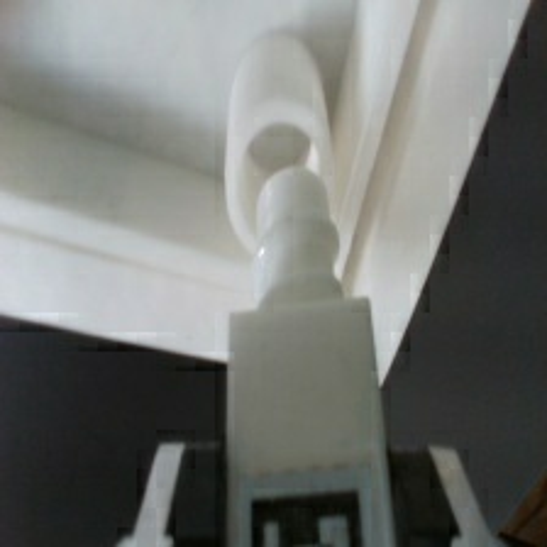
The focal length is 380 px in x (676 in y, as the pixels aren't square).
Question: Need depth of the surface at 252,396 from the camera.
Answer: 7.3 cm.

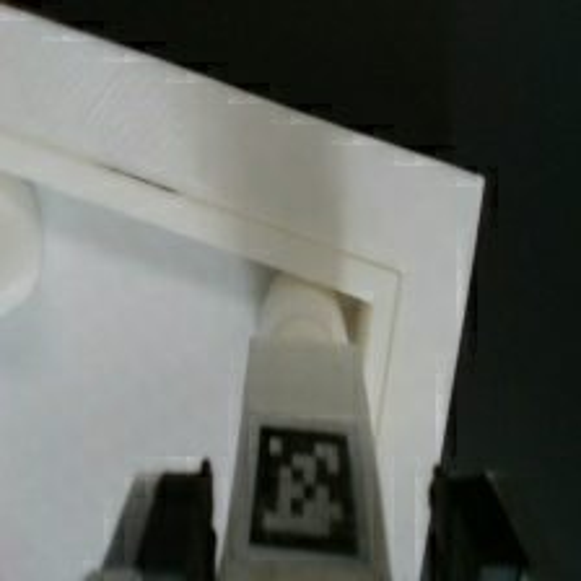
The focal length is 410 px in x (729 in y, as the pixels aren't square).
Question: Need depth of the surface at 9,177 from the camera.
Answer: 14.4 cm.

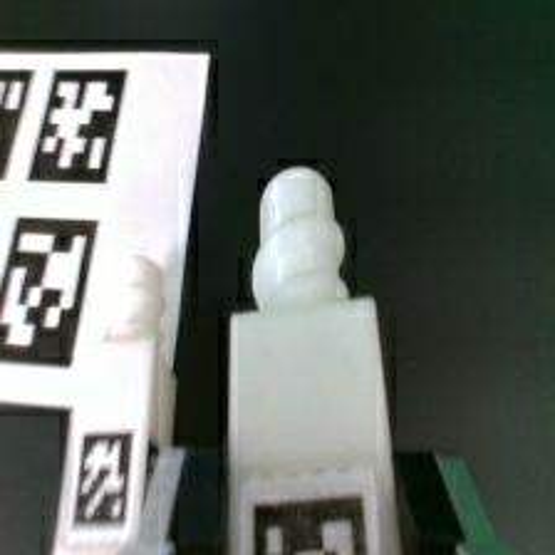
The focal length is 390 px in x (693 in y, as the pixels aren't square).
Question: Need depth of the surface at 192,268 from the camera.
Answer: 19.3 cm.

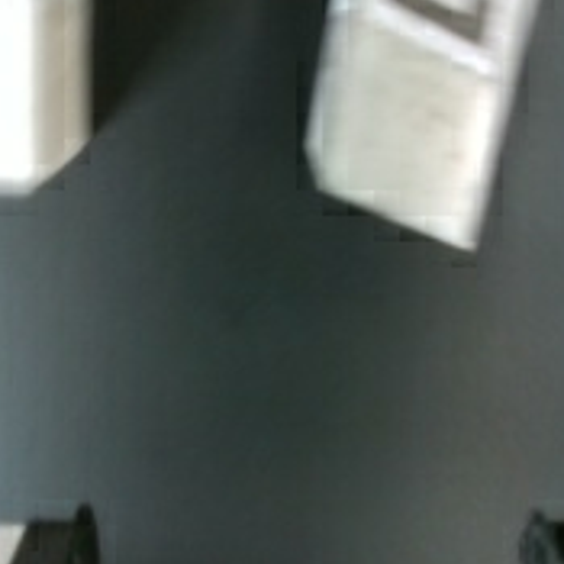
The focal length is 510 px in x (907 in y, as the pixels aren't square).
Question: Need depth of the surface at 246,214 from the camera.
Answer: 12.9 cm.

